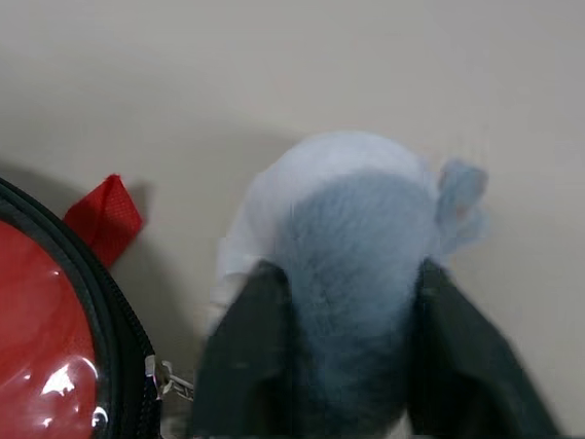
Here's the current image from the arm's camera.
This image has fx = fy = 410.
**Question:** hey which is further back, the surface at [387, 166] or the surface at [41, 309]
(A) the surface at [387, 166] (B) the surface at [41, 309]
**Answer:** (B)

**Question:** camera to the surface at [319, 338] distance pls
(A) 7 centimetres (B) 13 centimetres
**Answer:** (A)

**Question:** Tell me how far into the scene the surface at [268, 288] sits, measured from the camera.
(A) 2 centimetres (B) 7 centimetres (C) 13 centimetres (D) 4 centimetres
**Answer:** (B)

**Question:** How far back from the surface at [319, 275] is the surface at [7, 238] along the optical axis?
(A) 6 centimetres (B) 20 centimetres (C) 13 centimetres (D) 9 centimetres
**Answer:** (A)

